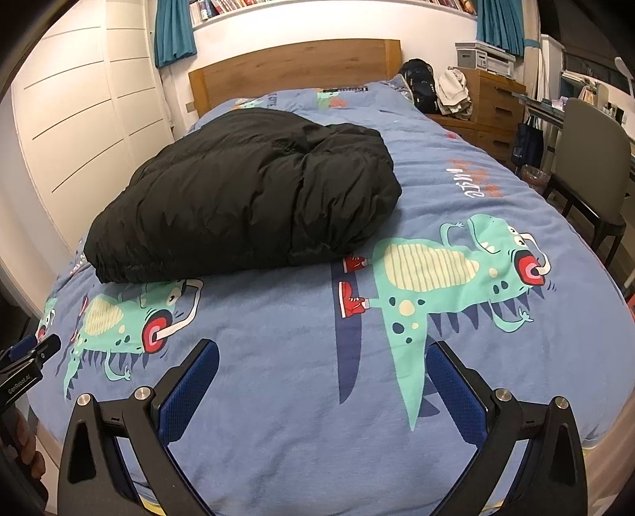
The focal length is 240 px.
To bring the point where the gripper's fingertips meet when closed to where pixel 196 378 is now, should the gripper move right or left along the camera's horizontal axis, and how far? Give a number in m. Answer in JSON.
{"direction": "left", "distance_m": 0.052}

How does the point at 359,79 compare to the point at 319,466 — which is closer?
the point at 319,466

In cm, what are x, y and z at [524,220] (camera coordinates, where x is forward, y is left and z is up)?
(34.5, -38.9, 9.7)

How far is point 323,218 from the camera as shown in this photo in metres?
0.27

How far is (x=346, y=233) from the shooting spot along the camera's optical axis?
0.910 ft

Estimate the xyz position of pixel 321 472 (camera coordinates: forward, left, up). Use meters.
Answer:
(0.158, 0.001, -0.173)

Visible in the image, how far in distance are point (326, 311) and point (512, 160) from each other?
183.5 cm

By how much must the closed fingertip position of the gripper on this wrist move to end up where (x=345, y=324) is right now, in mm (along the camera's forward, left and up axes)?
(127, -24, -21)

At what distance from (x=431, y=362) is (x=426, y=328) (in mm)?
149

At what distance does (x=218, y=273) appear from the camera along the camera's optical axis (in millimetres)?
313

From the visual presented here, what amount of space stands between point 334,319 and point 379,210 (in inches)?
5.60

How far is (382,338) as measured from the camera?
240mm

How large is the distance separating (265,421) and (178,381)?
0.16 metres

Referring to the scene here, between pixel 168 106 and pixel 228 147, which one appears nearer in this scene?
pixel 228 147

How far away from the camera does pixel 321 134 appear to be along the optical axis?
0.35 meters

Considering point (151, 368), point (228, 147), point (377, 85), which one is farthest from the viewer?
point (377, 85)

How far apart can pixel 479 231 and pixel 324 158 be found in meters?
0.27

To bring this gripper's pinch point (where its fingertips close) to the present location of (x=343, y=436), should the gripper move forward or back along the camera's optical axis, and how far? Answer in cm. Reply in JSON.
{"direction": "forward", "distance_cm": 5.1}

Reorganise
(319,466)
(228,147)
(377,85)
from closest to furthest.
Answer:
(319,466) < (228,147) < (377,85)

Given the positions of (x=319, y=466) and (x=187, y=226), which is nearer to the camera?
(x=319, y=466)

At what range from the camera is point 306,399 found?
0.21 metres

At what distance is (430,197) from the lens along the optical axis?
1.339 ft

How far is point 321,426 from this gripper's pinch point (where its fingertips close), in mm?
120

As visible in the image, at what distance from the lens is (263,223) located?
0.855 feet

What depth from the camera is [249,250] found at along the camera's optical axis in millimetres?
283

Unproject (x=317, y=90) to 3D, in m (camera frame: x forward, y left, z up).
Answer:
(1.255, 0.030, 1.149)
